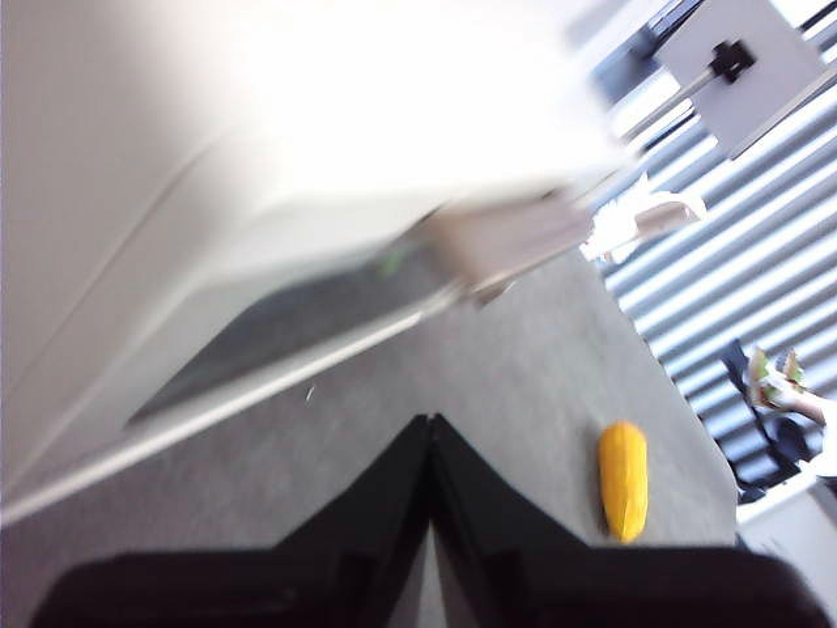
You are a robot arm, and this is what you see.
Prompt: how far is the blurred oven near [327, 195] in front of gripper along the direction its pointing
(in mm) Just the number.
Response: 9

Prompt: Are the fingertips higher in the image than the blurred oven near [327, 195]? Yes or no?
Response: No.

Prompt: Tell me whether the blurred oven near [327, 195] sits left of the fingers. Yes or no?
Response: Yes.

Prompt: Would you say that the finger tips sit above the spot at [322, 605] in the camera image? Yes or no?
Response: Yes.

